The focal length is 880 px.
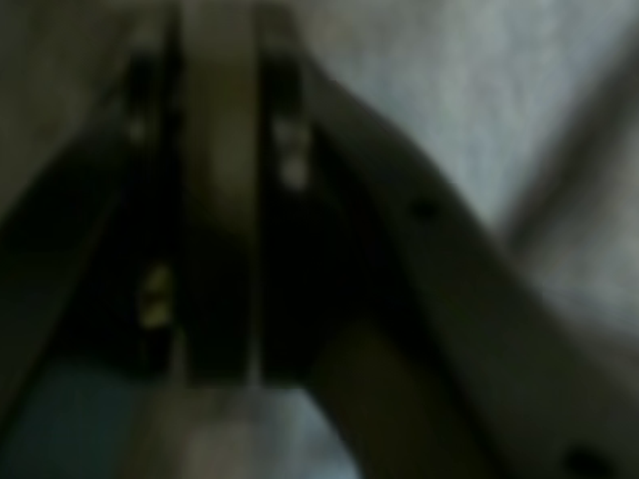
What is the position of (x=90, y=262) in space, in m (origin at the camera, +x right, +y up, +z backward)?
(-0.020, -0.002, -0.078)

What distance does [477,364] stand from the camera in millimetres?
68

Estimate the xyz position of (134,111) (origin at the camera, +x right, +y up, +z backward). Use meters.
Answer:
(-0.021, 0.014, -0.097)

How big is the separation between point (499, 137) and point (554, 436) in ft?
0.422

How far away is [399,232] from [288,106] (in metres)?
0.023

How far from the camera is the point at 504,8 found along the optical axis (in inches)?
7.00

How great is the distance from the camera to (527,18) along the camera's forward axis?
17.9cm

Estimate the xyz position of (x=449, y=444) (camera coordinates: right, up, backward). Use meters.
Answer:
(0.009, -0.015, -0.069)

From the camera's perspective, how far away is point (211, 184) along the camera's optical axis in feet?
0.301

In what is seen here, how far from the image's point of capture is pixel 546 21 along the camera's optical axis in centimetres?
17.9

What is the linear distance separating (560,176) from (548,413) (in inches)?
5.18

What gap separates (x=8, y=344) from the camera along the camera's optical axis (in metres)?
0.067

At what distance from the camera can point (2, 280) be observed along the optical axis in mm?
74

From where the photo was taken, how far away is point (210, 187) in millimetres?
92

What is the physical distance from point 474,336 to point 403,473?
0.018 m

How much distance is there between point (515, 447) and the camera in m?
0.061
